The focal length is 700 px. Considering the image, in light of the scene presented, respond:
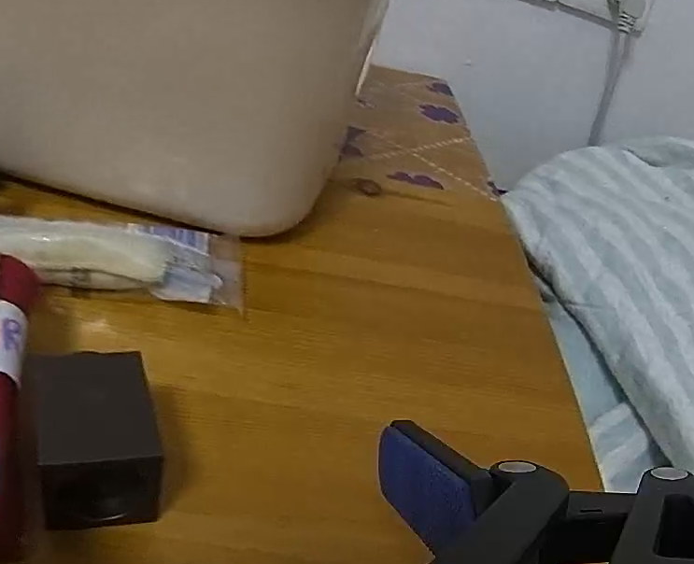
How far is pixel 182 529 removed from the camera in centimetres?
18.9

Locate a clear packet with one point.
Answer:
[109,259]

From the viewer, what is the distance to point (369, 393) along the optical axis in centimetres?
25.3

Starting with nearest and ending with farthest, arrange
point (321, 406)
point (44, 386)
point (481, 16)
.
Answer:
point (44, 386), point (321, 406), point (481, 16)

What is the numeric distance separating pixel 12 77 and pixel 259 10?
0.113 m

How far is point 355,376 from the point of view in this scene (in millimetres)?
259

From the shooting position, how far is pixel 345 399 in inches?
9.79

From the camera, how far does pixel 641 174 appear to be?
1.524 ft

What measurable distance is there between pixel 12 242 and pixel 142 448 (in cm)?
11.6

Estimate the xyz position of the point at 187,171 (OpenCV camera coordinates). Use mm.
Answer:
(-65, -46, 279)

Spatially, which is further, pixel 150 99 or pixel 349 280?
pixel 349 280

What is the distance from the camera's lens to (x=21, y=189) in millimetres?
300

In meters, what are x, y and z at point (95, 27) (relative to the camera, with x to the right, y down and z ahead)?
(-0.092, -0.097, 0.239)

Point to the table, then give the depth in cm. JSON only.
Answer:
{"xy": [343, 324], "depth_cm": 28.2}

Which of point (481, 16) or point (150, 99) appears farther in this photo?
point (481, 16)

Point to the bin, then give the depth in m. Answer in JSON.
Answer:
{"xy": [91, 63], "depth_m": 0.250}

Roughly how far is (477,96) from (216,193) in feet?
1.172

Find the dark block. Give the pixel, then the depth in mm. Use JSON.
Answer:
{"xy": [95, 436], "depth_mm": 169}

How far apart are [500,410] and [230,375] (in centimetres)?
10.4

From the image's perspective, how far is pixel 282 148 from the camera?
0.274 m

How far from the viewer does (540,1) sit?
53.0 cm
